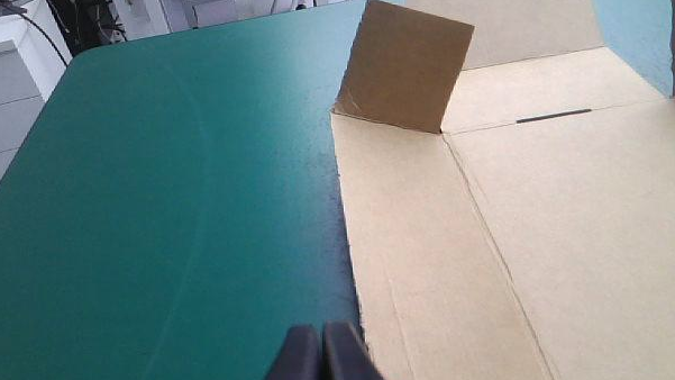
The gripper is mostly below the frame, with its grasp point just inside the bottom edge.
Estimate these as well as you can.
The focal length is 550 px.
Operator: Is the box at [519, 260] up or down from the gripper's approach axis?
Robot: down
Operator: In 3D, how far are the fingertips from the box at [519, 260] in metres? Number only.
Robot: 0.264
